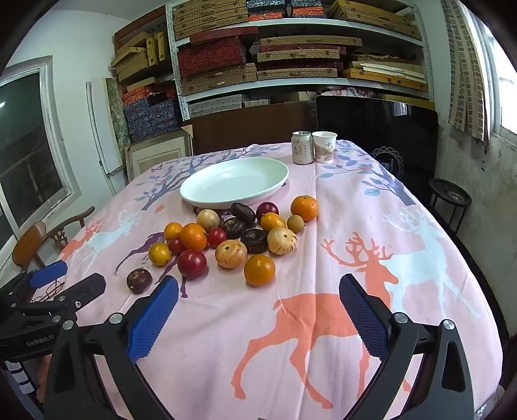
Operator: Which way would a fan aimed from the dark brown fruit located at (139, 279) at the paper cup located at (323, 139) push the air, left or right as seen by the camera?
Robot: right
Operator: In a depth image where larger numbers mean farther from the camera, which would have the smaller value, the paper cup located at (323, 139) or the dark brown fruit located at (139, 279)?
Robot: the dark brown fruit
